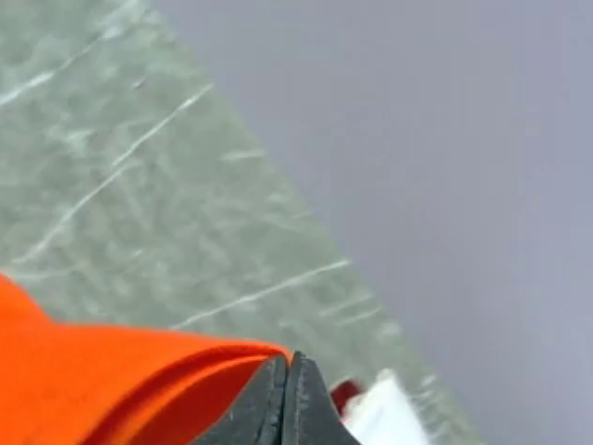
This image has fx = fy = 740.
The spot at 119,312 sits 61.7 cm from the camera.
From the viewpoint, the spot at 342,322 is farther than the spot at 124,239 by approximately 11.5 cm.
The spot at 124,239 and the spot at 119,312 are 7.0 cm apart.
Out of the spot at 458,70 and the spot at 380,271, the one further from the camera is the spot at 380,271.
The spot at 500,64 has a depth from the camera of 64.3 cm.
